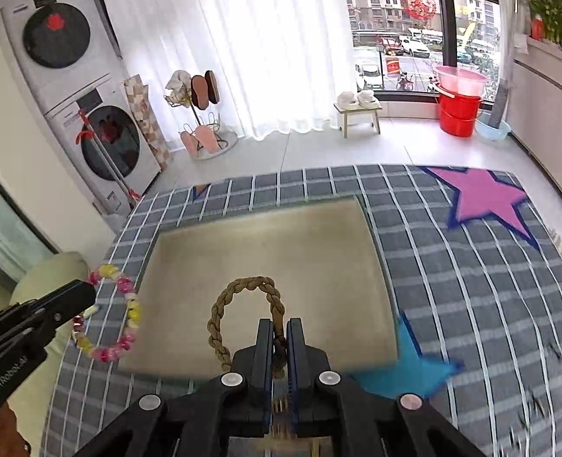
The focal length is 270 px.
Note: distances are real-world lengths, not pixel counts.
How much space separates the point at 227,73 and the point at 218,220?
1.61m

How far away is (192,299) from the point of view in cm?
30.4

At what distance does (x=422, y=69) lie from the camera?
147.8 cm

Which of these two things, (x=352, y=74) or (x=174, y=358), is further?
(x=352, y=74)

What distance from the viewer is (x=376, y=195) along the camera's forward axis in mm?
370

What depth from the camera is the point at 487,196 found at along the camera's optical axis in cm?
32.6

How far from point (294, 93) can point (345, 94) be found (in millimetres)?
342

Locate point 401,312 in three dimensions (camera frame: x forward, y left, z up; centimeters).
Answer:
(24.3, -12.4, -8.3)

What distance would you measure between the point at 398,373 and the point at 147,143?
1963mm

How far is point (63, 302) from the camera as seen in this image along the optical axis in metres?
0.13

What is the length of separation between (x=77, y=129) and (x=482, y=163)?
2309 millimetres

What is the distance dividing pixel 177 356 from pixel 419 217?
34.6 centimetres

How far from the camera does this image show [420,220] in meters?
0.32

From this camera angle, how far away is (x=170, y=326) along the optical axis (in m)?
0.28

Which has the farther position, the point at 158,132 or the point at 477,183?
the point at 158,132

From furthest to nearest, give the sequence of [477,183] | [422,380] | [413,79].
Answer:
[413,79] → [477,183] → [422,380]

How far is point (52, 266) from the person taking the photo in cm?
53.8

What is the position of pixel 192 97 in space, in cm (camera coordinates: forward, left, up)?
(151.2, 56.1, 86.4)

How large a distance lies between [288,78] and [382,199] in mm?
1519

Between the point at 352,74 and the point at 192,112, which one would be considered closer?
the point at 352,74

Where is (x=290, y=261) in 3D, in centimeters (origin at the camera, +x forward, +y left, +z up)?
(31.5, -1.1, -3.9)

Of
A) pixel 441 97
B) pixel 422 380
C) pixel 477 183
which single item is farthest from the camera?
pixel 441 97

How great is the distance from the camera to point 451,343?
0.670ft
